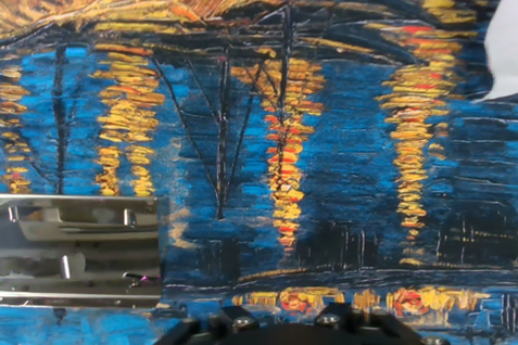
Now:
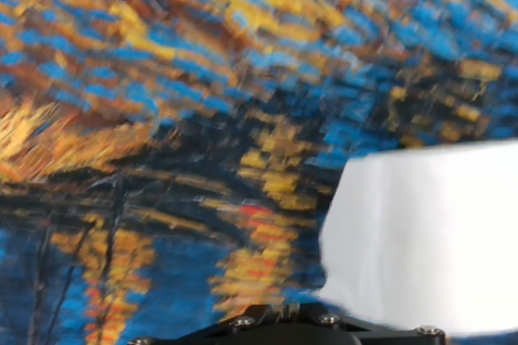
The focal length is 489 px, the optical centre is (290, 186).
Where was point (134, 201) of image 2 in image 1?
[302, 29]
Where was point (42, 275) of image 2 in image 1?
[225, 106]
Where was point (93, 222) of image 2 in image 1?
[267, 53]
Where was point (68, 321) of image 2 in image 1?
[252, 146]
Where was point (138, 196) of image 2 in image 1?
[306, 25]
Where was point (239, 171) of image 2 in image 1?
out of view
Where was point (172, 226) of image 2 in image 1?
[339, 49]
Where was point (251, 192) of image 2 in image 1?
[412, 10]
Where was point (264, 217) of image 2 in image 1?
[426, 33]
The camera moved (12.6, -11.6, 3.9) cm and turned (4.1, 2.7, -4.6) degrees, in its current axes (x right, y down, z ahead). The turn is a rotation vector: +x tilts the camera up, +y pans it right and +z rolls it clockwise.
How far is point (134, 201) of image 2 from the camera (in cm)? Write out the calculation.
Same point in image 1: (302, 29)
Lens distortion: small
Corrected for the turn = (302, 29) rotated by (-4.1, -2.7, 4.6) degrees = (290, 67)
Parallax in x = 290 - 134 = 156 px
Pixels from centre = 290 - 290 = 0 px
Depth = (focal length * move right - pixels from centre * move ahead) / parallax = (489 * 12.6 - 0 * 3.9) / 156 = (6161.4 - 0) / 156 = 6161.4 / 156 = 39.5 cm
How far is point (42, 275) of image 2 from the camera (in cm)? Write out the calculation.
Same point in image 1: (225, 106)
Lens distortion: small
Corrected for the turn = (225, 106) rotated by (-4.1, -2.7, 4.6) degrees = (207, 135)
Parallax in x = 207 - 42 = 165 px
Pixels from centre = 207 - 290 = -83 px
Depth = (focal length * move right - pixels from centre * move ahead) / parallax = (489 * 12.6 - (-83) * 3.9) / 165 = (6161.4 - (-323.7)) / 165 = 6485.1 / 165 = 39.3 cm
